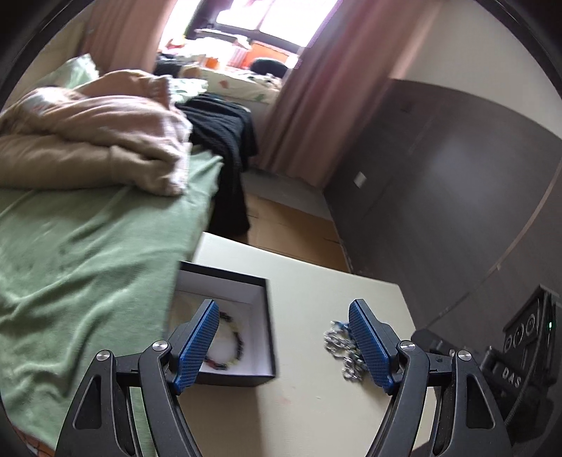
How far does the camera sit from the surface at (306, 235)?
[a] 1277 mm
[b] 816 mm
a
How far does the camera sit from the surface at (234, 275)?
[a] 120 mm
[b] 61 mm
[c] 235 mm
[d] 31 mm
c
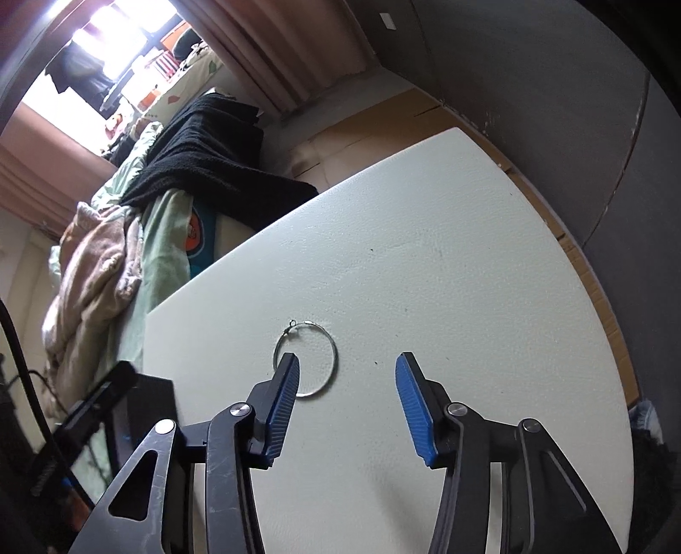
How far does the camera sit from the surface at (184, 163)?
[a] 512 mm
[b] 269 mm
a
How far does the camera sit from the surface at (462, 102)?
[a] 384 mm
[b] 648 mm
b
